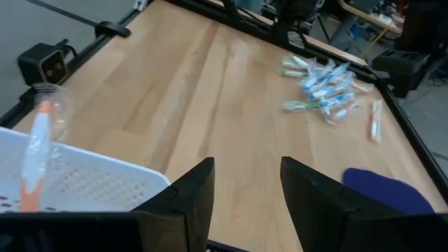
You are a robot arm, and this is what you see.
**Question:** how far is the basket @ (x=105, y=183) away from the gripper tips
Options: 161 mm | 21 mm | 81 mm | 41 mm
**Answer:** 161 mm

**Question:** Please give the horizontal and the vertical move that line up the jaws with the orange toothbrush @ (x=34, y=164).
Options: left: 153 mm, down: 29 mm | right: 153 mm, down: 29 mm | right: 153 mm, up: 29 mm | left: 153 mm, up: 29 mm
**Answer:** left: 153 mm, down: 29 mm

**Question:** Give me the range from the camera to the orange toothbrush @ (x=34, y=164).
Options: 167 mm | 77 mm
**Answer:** 167 mm

